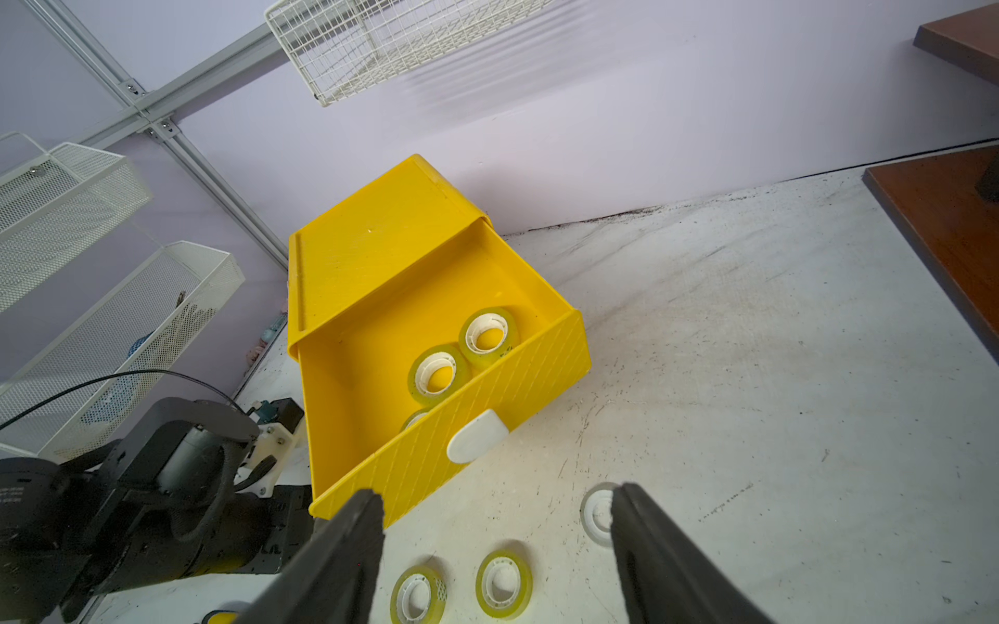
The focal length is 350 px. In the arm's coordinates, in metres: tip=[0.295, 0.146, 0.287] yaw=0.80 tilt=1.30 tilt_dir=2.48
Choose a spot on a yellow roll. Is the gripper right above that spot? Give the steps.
Yellow roll: at (504, 583)
Where the gripper would land: below the image
Error right in the image ≈ -0.096 m
Error up in the image ≈ 0.035 m
Image right, in the arm's axes = (cos(yaw), sin(yaw)) = (cos(0.80), sin(0.80)) = (0.697, 0.717)
Image up, in the arm's axes = (-sin(yaw), cos(yaw)) = (-0.717, 0.697)
Move = error right × image right + error up × image up = -0.096 × (0.697, 0.717) + 0.035 × (-0.717, 0.697) = (-0.092, -0.044) m
Target = tip + move = (0.295, 0.146) + (-0.092, -0.044) = (0.203, 0.102) m
Length of the move = √((-0.092)² + (-0.044)²) = 0.102 m
Lined up (within 0.02 m)? 0.102 ≥ 0.02, so no
